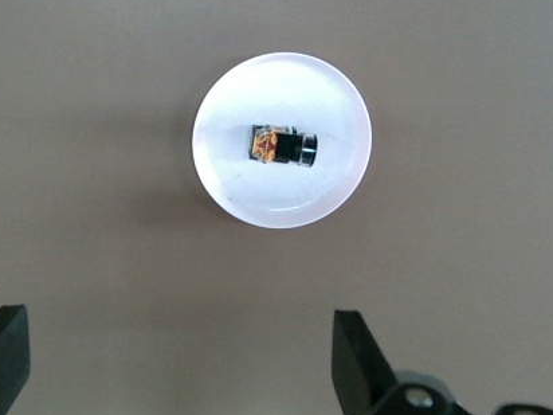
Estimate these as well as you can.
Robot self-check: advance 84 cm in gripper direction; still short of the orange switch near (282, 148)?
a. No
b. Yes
a

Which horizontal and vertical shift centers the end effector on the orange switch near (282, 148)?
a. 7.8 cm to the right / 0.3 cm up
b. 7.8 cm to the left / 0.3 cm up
a

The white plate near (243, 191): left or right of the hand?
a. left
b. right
b

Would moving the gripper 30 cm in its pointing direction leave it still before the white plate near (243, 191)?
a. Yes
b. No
a

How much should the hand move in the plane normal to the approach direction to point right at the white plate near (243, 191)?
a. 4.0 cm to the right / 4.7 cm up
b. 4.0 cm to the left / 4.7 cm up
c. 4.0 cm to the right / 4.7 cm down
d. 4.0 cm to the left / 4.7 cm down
c

